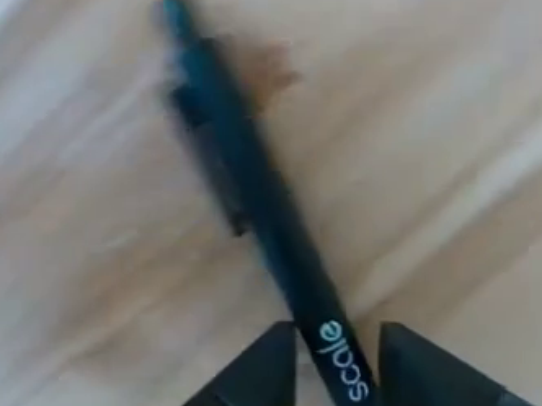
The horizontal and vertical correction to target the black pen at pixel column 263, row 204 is 1.6 cm to the left and 3.2 cm up.
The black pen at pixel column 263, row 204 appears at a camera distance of 9.4 cm.
